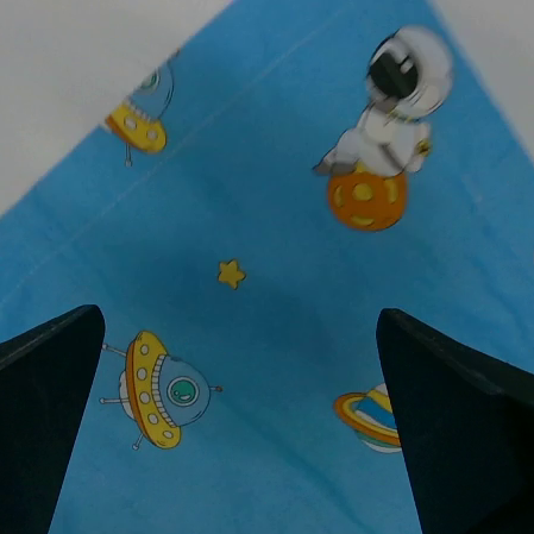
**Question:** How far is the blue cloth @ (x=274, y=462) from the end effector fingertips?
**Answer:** Something like 0.117 metres.

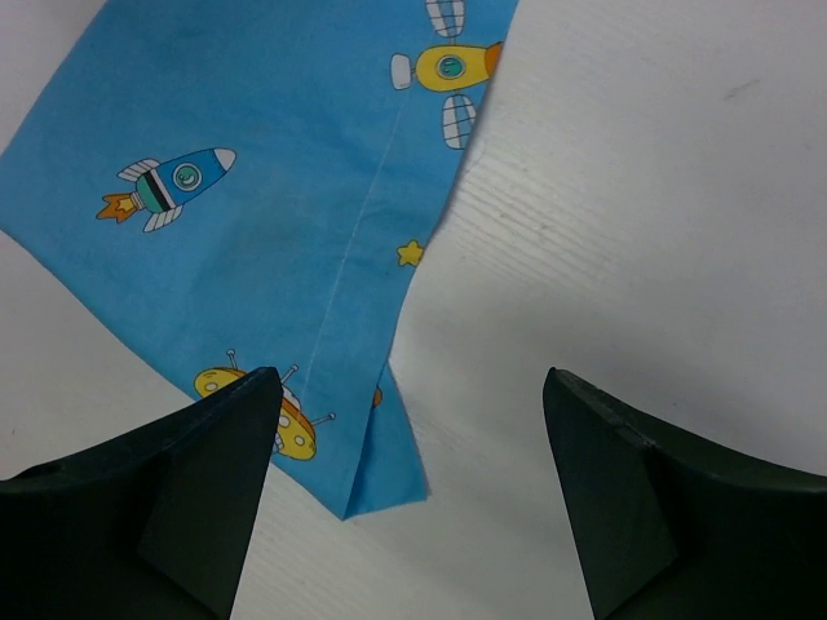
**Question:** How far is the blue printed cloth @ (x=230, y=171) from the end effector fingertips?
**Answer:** Something like 0.148 metres.

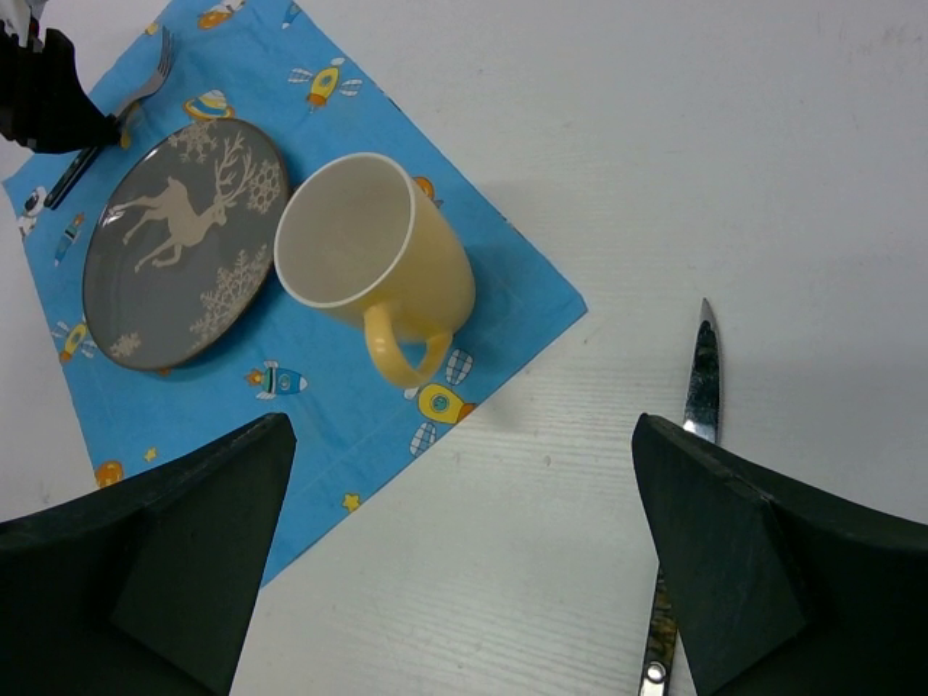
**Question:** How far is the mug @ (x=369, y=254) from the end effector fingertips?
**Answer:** Something like 0.189 metres.

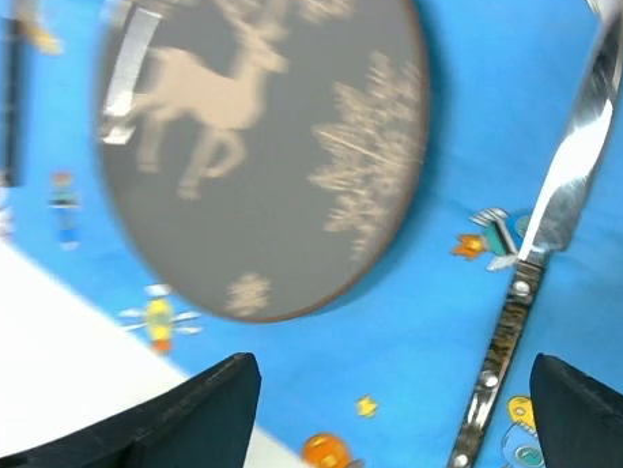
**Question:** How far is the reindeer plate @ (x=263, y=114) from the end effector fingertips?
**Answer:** Something like 0.187 metres.

